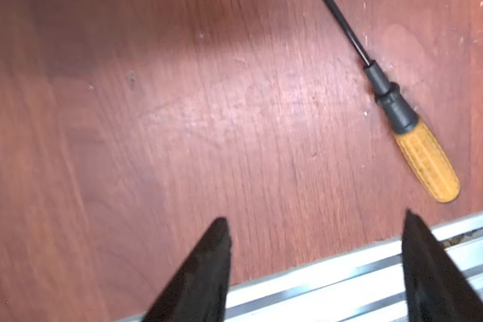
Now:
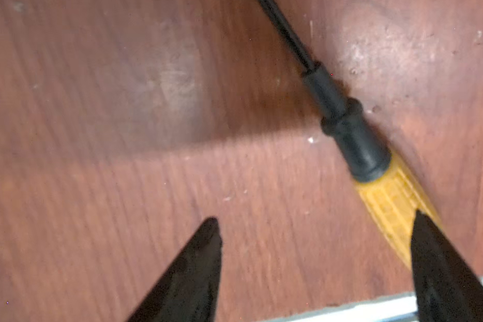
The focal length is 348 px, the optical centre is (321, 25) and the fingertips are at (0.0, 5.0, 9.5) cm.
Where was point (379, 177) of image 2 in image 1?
[412, 130]
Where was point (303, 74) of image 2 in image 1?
[363, 68]
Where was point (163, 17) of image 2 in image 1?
[282, 38]
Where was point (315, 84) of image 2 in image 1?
[370, 75]
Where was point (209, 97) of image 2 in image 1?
[306, 87]
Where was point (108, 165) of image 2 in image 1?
[242, 137]
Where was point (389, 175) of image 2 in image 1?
[418, 128]
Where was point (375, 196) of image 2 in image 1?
[411, 141]
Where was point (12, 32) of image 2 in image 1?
[196, 51]
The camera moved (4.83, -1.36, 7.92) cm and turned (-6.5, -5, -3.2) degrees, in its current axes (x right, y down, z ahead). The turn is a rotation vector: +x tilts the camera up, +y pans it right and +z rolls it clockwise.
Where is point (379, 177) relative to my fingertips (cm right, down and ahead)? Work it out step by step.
Same point in image 1: (412, 130)
Lens distortion: small
With the camera's turn undone = (412, 130) rotated by (6.5, 5, 3.2) degrees = (437, 96)
Parallax in y = 96 - 177 = -81 px
Pixels from centre = 96 - 25 = 71 px
Depth = (focal length * move down - pixels from centre * move ahead) / parallax = (348 * (-1.36) - 71 * 7.92) / (-81) = (-473.28 - 562.32) / (-81) = -1035.6 / (-81) = 12.8 cm
Right of the camera ~ 2.1 cm
Down from the camera ~ 5.2 cm
From the fingertips = (right, down, depth) - fingertips = (2.1, 5.2, 12.8) - (0.0, 5.0, 9.5) = (2.1, 0.2, 3.3) cm
Would the fingertips close on that exact spot? no
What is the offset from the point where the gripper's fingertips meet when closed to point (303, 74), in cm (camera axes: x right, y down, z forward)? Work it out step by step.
Same point in image 1: (363, 68)
Lens distortion: small
With the camera's turn undone = (363, 68) rotated by (6.5, 5, 3.2) degrees = (392, 32)
Parallax in x = 392 - 303 = 89 px
Pixels from centre = 392 - 321 = 71 px
Depth = (focal length * move right - pixels from centre * move ahead) / parallax = (348 * 4.83 - 71 * 7.92) / 89 = (1680.84 - 562.32) / 89 = 1118.52 / 89 = 12.6 cm
Right of the camera = (x - centre x) * depth / focal length = (303 - 321) * 12.6 / 348 = -0.7 cm
Down from the camera = (y - centre y) * depth / focal length = (74 - 25) * 12.6 / 348 = 1.8 cm
From the fingertips = (right, down, depth) - fingertips = (-0.7, 1.8, 12.6) - (0.0, 5.0, 9.5) = (-0.7, -3.2, 3.1) cm
Would the fingertips close on that exact spot? no
